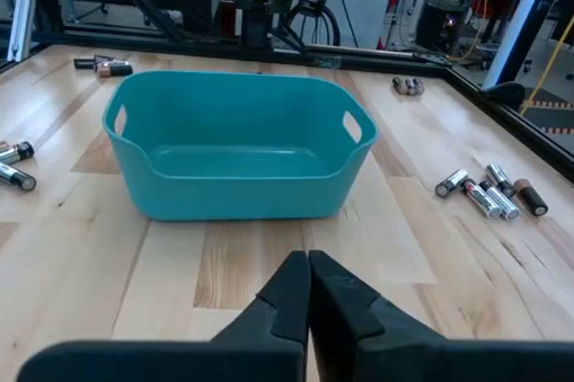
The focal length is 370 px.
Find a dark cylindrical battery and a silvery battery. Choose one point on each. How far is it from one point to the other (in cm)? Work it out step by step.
Dark cylindrical battery: pixel (527, 192), depth ~ 36.6 cm
Silvery battery: pixel (482, 198), depth ~ 35.0 cm
Offset in the image plane ~ 5.6 cm
Depth offset = 36.6 - 35.0 = 1.6 cm
Distance = sqrt(offset in the image plane**2 + depth offset**2) = sqrt(5.6**2 + 1.6**2) = 5.8 cm
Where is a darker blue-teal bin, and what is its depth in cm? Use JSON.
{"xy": [238, 150], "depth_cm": 39.3}
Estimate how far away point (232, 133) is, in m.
0.400
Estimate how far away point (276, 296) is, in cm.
7.5
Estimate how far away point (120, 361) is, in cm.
3.4
